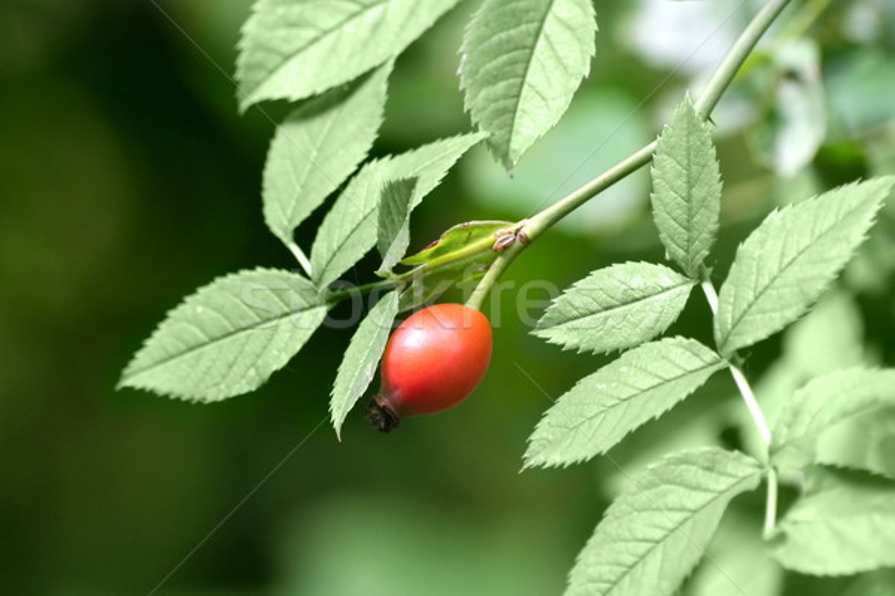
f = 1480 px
**Question:** What's the camera depth reading for pixel (306, 158) in centimeters? Digits only.
**Answer:** 20.1

**Question:** Which lies at a shorter distance from the camera: the rose hip fruit located at (431, 364) or pixel (758, 374)?
**Answer:** rose hip fruit located at (431, 364)

**Question:** the depth at the green leaf located at (227, 337) in centimeters? Digits only.
**Answer:** 19.0

**Question:** Estimate how far from the lens pixel (692, 219) is. Answer in centimeters. Digits only.
**Answer:** 17.0

**Question:** At what distance from the camera does pixel (230, 361) appear in centimeters? Digits only.
**Answer:** 18.7

